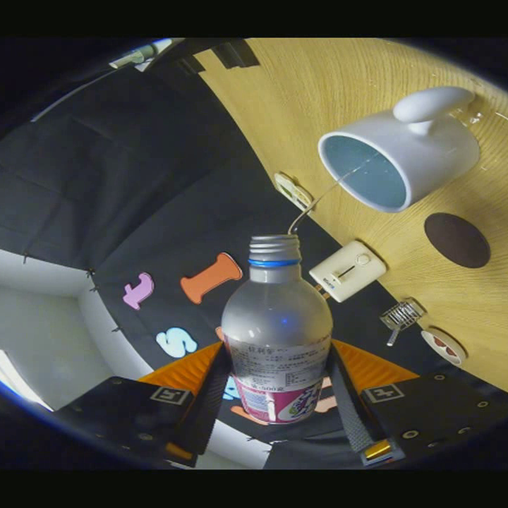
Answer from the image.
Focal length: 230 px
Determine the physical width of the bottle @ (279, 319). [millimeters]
56 mm
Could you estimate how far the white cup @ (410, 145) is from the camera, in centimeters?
7.5 cm
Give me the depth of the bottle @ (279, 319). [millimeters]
103 mm
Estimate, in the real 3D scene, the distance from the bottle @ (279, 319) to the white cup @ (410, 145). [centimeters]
11.0 cm
